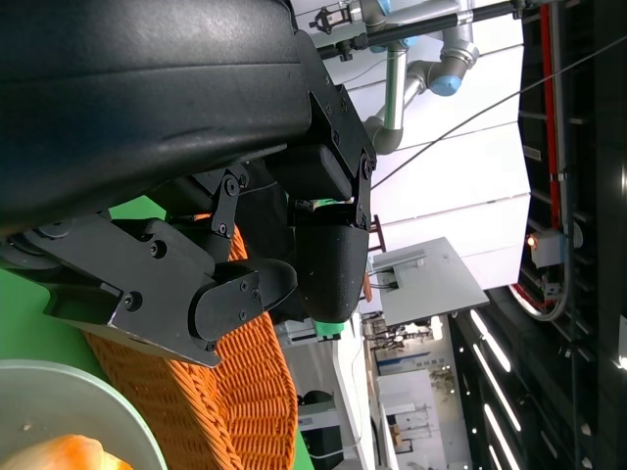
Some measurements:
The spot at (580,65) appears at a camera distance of 3.13 meters.
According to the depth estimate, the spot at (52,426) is 0.18 meters from the camera.
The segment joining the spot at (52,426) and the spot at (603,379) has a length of 4.86 meters.
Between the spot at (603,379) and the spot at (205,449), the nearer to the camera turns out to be the spot at (205,449).
